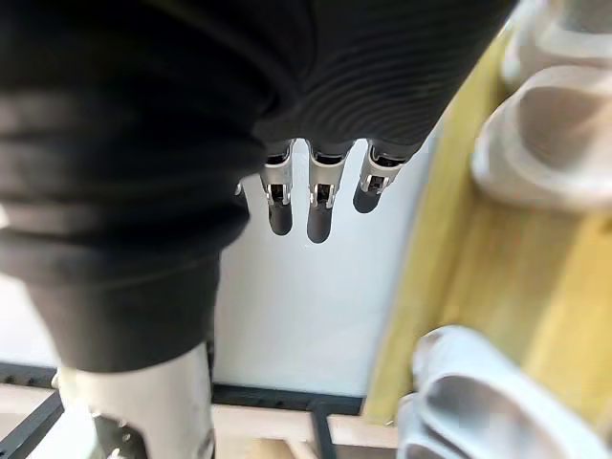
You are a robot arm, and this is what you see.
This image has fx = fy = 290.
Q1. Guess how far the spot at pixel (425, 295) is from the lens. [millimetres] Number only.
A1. 415

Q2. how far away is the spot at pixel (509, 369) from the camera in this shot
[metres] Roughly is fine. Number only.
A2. 0.28

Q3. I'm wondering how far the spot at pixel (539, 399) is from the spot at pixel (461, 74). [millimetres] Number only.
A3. 309

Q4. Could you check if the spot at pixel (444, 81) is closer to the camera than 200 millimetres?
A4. Yes.

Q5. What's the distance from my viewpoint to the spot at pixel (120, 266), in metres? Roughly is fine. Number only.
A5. 0.05

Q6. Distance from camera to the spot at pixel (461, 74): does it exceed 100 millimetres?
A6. No.

